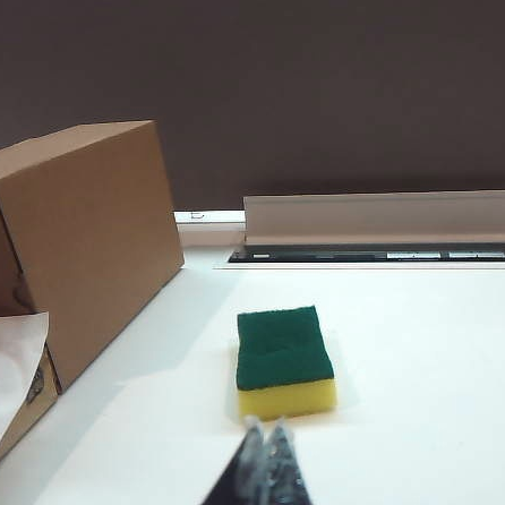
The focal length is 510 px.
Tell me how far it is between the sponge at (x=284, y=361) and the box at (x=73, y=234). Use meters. Somewhere around 0.202 m.
